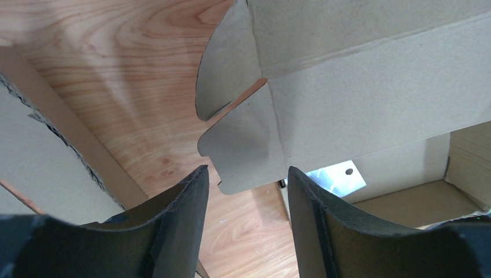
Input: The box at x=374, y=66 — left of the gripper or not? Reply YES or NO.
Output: NO
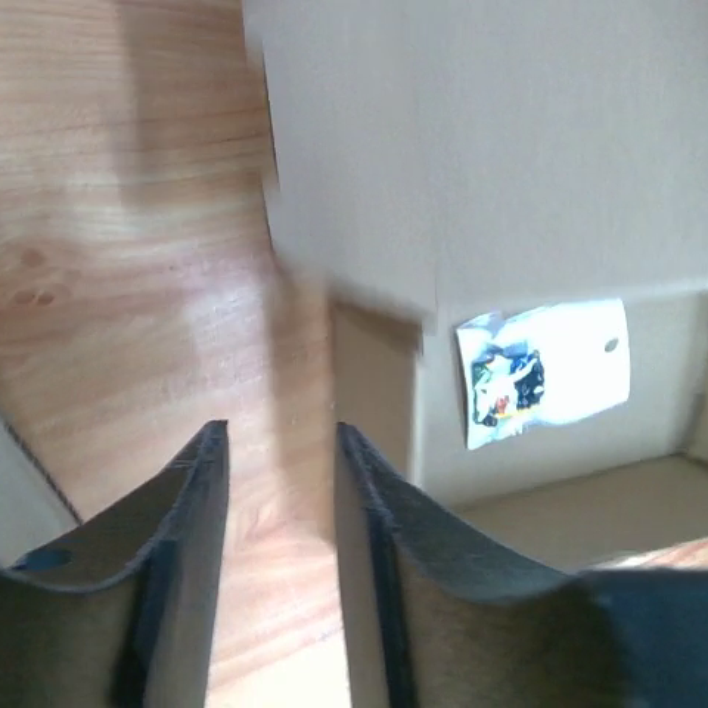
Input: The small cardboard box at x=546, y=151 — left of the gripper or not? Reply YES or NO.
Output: NO
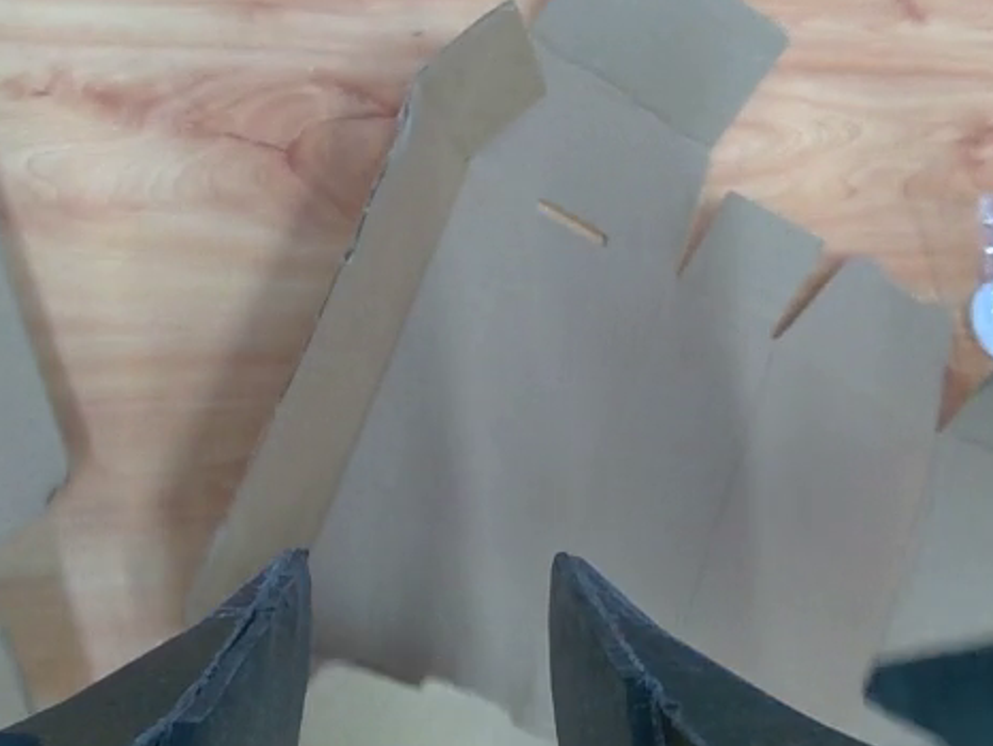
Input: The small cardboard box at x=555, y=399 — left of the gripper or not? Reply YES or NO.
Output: NO
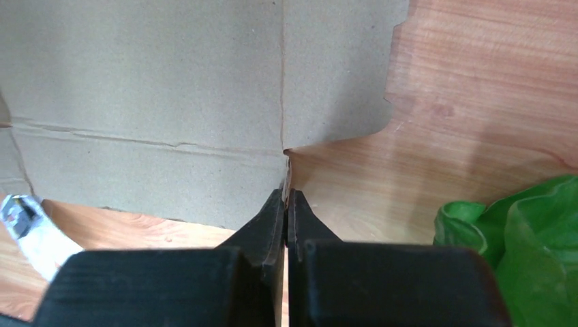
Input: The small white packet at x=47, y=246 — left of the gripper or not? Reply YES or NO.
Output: YES
